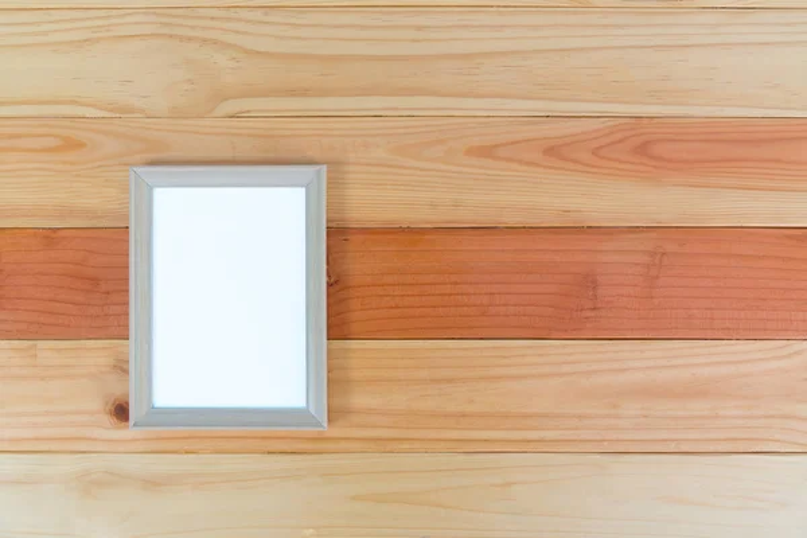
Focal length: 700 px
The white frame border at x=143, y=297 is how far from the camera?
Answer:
558 mm.
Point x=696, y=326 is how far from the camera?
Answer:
573 mm.
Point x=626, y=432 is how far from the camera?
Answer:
572 mm.
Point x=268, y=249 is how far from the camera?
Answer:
564 mm.
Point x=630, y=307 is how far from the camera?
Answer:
573 mm.
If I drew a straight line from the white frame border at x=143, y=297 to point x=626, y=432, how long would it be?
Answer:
404 mm.
